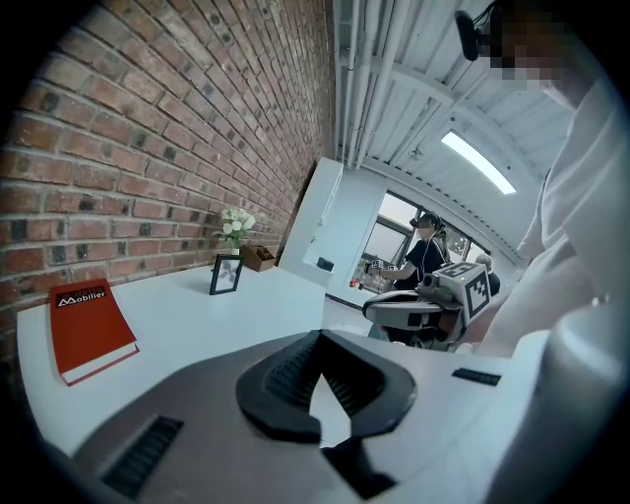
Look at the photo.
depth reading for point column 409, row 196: 2.72 meters
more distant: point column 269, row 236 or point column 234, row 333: point column 269, row 236
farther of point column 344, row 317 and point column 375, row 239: point column 375, row 239
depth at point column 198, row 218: 0.49 meters
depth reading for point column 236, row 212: 0.56 meters
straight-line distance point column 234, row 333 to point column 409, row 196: 3.52 meters
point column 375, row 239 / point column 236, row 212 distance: 2.90 meters
